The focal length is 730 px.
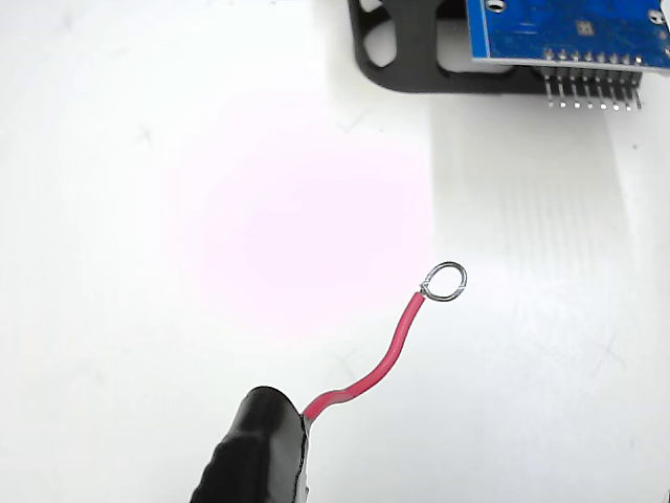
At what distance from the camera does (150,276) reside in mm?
312

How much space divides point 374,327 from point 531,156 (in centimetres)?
10.9

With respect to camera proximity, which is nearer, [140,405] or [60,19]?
[140,405]

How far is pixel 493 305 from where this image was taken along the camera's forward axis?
0.935 feet

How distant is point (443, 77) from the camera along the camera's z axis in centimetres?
33.8

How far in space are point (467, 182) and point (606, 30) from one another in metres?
0.10

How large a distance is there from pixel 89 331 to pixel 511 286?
18.4cm

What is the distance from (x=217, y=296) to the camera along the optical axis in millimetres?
303

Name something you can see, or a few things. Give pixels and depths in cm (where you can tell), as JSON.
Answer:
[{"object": "desk", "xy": [158, 209], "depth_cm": 33.1}, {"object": "red wire", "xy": [385, 367]}]

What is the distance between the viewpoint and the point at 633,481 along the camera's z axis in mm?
239

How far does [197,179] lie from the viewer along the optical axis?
336mm

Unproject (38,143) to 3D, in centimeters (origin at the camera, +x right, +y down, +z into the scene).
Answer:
(-17.9, -6.3, 36.6)

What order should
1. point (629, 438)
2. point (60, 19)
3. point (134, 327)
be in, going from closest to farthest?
point (629, 438) < point (134, 327) < point (60, 19)

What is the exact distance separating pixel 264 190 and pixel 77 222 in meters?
0.10

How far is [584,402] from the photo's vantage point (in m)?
0.26

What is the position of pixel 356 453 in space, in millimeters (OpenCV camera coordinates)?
(1, 74, 261)

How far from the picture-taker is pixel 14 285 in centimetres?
32.2
